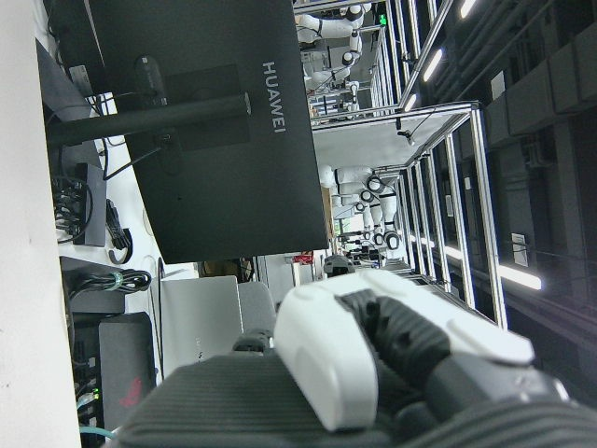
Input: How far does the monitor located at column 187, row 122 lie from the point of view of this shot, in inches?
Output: about 24.7 inches
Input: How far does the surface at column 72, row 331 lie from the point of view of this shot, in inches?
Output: about 22.9 inches
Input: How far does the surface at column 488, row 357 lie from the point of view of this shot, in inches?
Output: about 3.0 inches
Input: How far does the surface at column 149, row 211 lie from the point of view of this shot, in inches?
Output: about 30.4 inches
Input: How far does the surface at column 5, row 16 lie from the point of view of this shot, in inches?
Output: about 20.5 inches
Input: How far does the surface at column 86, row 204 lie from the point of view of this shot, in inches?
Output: about 27.7 inches
